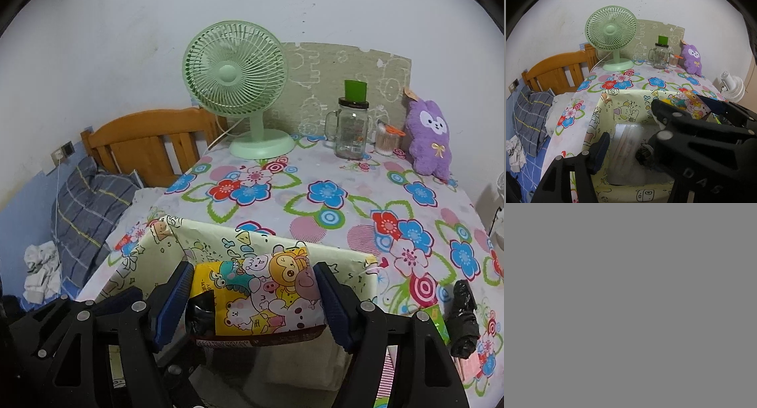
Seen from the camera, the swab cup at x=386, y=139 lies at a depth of 43 cm.
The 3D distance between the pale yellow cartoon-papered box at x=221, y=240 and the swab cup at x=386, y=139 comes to 49 cm.
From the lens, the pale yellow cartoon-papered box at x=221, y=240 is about 17 cm away.
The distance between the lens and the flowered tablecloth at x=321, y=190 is 36 cm.
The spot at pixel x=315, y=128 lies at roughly 56 cm from the camera.
